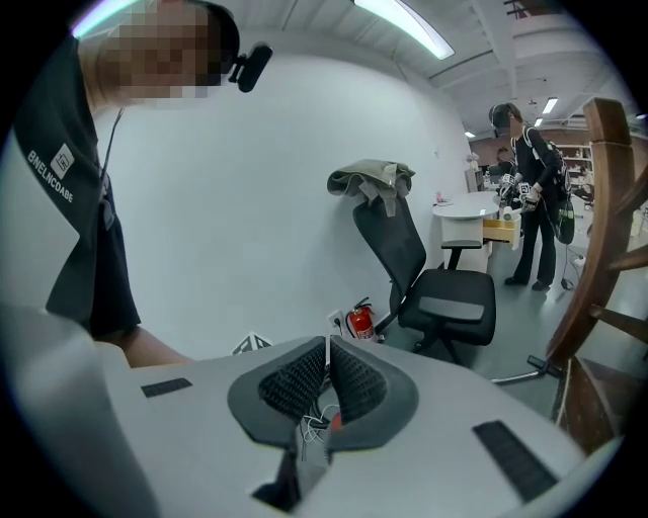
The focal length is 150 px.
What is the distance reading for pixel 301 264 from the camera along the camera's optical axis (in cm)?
85.4

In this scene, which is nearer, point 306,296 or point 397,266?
point 397,266

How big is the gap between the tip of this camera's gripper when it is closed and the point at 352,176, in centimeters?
64.2

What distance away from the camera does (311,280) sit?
2.935 feet

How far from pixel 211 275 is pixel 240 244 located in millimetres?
220

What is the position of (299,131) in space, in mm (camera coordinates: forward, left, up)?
(729, 149, 751)

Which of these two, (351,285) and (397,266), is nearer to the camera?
(397,266)

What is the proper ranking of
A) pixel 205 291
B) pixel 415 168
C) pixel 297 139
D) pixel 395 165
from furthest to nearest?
pixel 415 168 > pixel 297 139 > pixel 205 291 > pixel 395 165

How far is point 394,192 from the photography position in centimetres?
63.2

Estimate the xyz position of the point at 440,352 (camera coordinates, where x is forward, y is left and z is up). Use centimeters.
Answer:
(83.4, -83.1, -66.8)

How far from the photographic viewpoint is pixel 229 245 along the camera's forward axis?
68.0 cm

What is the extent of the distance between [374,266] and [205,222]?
108.3 centimetres

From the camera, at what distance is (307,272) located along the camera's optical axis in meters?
0.88

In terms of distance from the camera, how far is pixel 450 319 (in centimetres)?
43.3

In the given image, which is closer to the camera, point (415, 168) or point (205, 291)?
point (205, 291)

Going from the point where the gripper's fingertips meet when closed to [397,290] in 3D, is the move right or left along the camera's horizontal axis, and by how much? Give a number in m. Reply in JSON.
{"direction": "right", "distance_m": 0.369}

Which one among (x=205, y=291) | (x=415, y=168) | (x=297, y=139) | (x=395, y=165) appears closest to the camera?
(x=395, y=165)

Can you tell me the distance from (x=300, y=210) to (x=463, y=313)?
869 millimetres

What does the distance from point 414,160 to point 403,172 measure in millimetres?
838

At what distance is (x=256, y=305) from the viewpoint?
30.52 inches

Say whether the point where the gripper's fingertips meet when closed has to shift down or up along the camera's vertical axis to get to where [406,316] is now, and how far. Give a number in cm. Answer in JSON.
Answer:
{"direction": "down", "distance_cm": 25.3}

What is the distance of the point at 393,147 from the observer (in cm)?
105.1

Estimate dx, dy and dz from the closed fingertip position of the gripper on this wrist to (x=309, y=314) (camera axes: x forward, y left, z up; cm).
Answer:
(81.3, 9.0, -29.0)

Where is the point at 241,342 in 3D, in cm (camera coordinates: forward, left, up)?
(75.5, 48.2, -48.1)

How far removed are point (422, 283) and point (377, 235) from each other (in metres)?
0.54

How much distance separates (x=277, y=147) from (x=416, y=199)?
48.42 inches

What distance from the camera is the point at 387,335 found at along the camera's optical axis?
119.3cm
